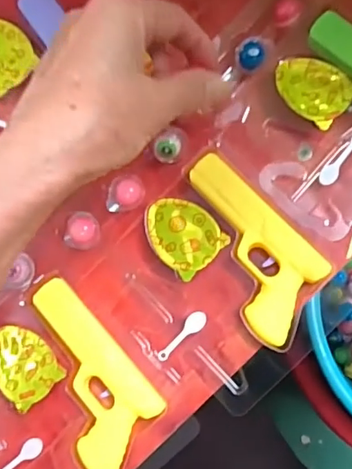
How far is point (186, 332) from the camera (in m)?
0.319
